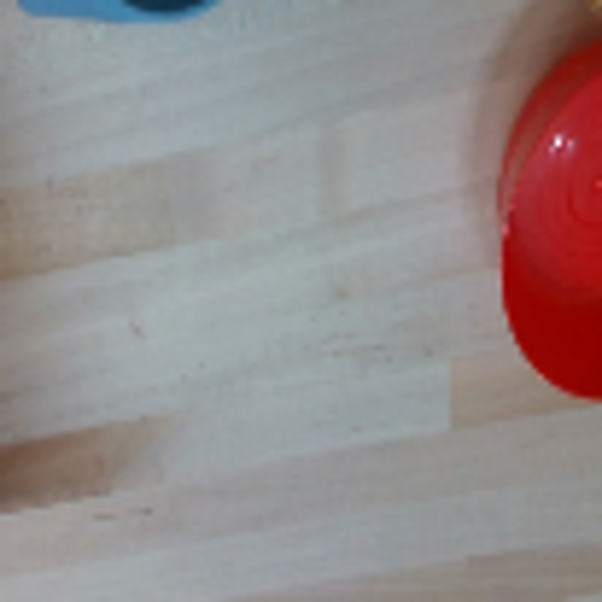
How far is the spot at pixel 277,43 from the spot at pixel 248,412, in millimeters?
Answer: Looks like 150mm.
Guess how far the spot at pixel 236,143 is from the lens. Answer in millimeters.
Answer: The camera is 334mm from the spot at pixel 236,143.
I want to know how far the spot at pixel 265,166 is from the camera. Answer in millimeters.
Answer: 339mm.
